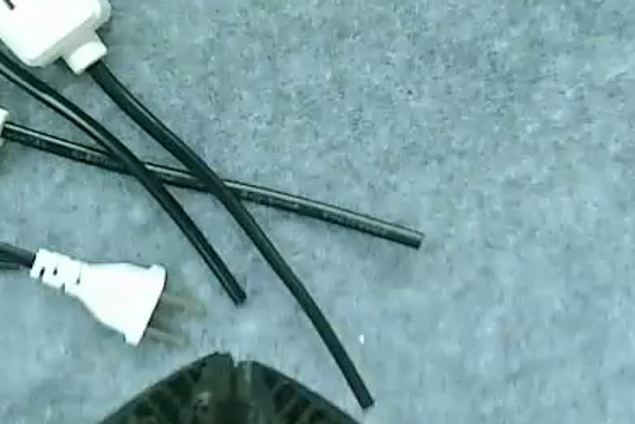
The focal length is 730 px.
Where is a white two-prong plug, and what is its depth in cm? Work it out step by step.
Position in the image: (122, 293)
Edges: (94, 318), (131, 264)
Apparent span = √((131 - 94)² + (318 - 264)²) = 65 px
Actual span ≈ 2.0 cm
Depth = focal length · actual span / apparent span = 730 · 2.0 / 65 = 22.5 cm
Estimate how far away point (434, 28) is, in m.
0.21
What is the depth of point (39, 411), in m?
0.25
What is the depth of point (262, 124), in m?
0.22
